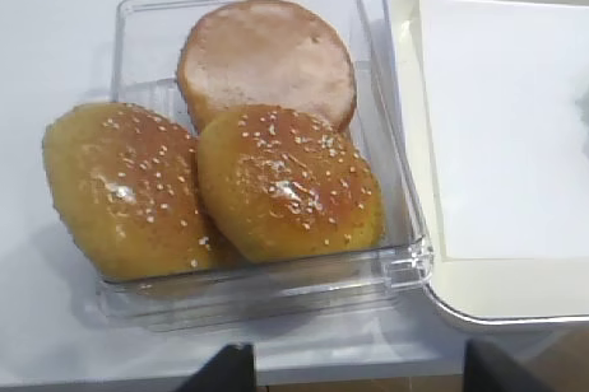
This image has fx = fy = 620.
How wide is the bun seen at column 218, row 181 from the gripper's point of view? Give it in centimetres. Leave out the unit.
7.2
